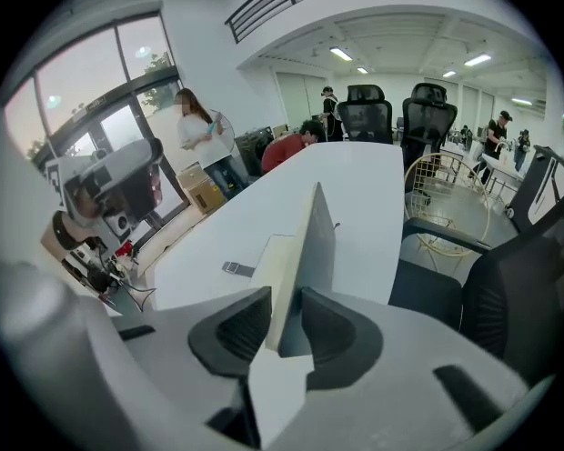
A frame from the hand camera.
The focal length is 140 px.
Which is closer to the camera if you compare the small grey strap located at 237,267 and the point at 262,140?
The small grey strap located at 237,267
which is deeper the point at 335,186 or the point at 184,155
The point at 184,155
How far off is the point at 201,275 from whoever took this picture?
About 0.31 m
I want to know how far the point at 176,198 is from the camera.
About 2.47 m
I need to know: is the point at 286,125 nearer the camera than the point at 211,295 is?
No
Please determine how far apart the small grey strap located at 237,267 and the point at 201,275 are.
About 0.11 m
